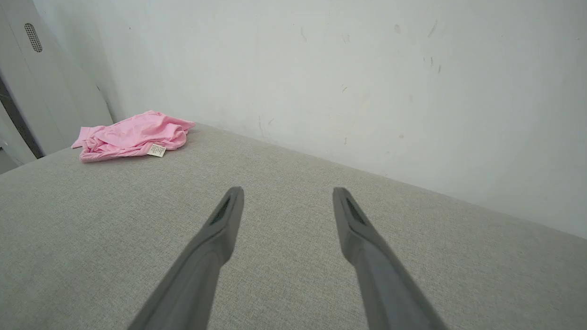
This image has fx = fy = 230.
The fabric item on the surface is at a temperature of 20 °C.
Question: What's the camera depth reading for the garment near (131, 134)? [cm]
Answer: Depth: 44.6 cm.

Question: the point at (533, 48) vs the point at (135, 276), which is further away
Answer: I think the point at (533, 48).

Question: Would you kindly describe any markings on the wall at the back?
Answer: The pale wall has a scattering of small dark scuffs and scratches.

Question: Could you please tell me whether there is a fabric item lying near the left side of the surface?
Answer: Yes, there is.

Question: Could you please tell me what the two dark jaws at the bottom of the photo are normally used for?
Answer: Gripping and picking up objects

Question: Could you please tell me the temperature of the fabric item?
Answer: 20 °C

